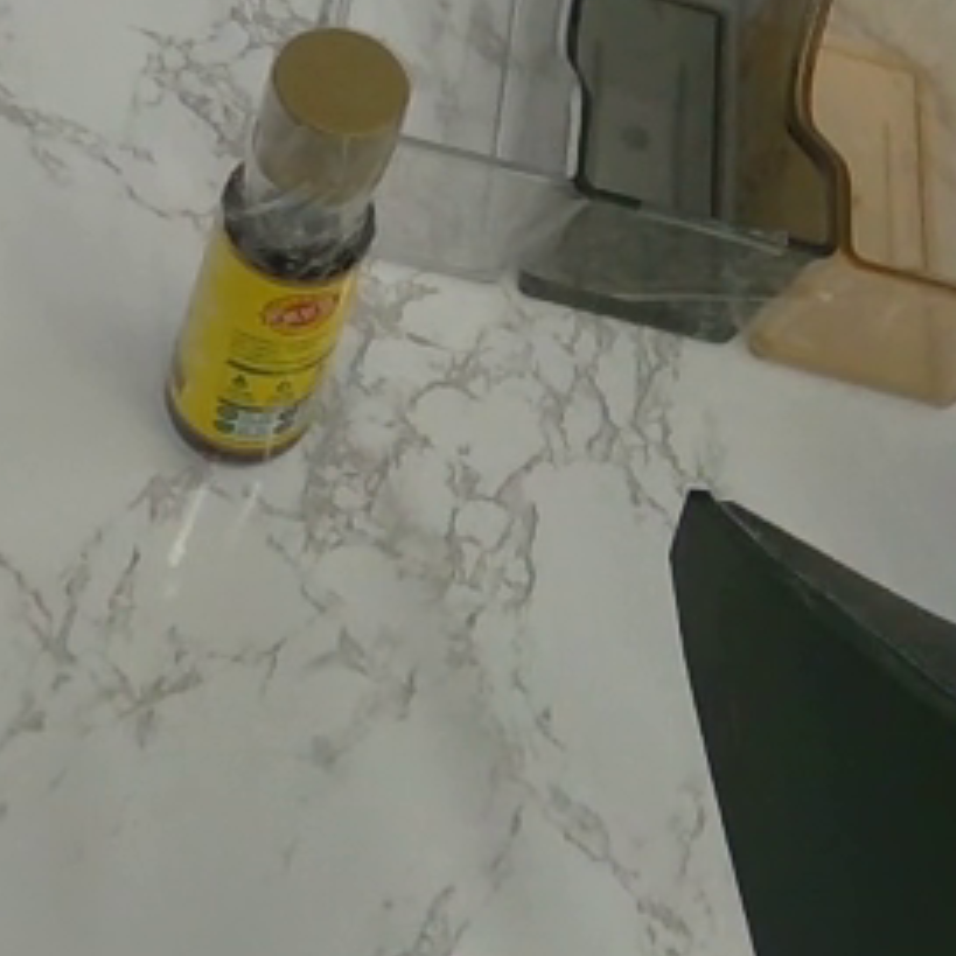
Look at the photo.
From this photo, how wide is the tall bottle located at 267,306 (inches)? Approx. 1.3 in.
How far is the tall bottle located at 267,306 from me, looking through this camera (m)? Approx. 0.323 m.
